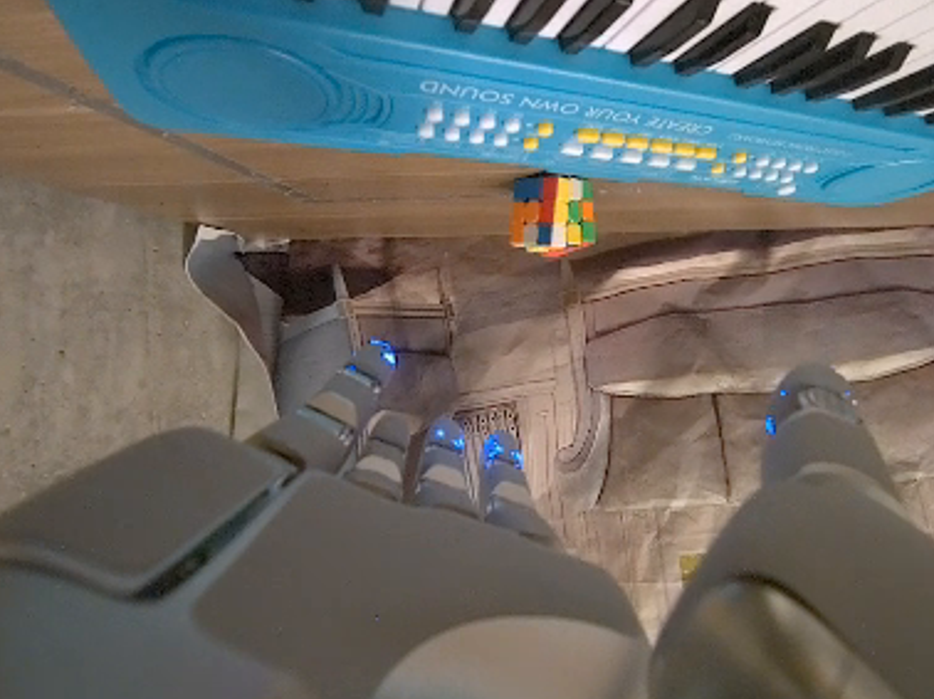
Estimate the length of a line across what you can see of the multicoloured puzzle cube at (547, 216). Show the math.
True span ≈ 7.4 cm
Edges: (512, 216), (594, 216)
Span in pixels = 594 - 512 = 82 px
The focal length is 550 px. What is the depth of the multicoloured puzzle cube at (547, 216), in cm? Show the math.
Depth = focal length × true span / span in pixels = 550 × 7.4 / 82 = 49.6 cm
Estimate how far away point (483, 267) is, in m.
0.81
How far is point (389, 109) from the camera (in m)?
0.21
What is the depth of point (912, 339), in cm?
78.6
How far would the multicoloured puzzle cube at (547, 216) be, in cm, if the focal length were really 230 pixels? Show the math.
Depth = focal length × true span / span in pixels = 230 × 7.4 / 82 = 20.8 cm
